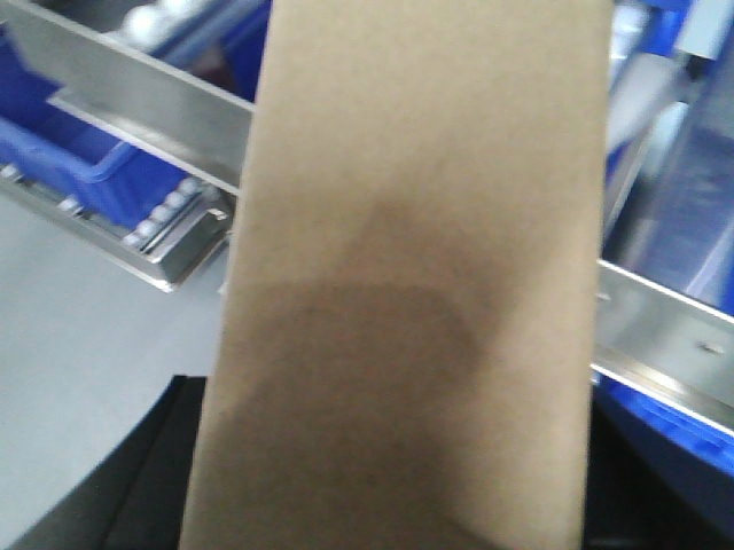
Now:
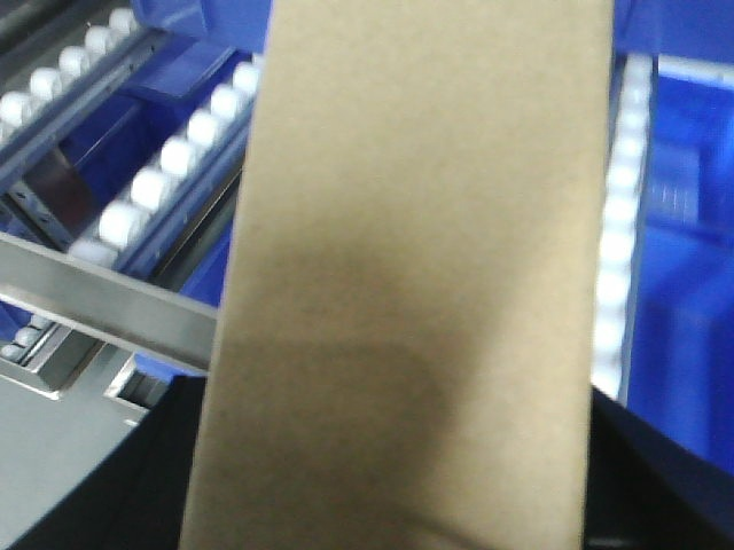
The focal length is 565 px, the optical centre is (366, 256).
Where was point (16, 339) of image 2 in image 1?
[138, 230]
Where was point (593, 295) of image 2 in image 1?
moved
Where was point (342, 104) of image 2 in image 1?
moved
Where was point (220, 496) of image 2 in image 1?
moved
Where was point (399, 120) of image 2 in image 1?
moved
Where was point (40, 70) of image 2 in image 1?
out of view
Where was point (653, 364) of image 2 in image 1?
out of view
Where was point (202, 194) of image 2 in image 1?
hidden
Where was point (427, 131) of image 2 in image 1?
moved
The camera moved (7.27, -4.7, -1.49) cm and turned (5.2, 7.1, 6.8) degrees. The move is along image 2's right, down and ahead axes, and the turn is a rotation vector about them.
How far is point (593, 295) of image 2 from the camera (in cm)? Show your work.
In image 1: it moved, so can't triangulate
Depth: about 7.7 cm
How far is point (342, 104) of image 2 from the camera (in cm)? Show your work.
In image 1: it moved, so can't triangulate
Depth: about 8.2 cm
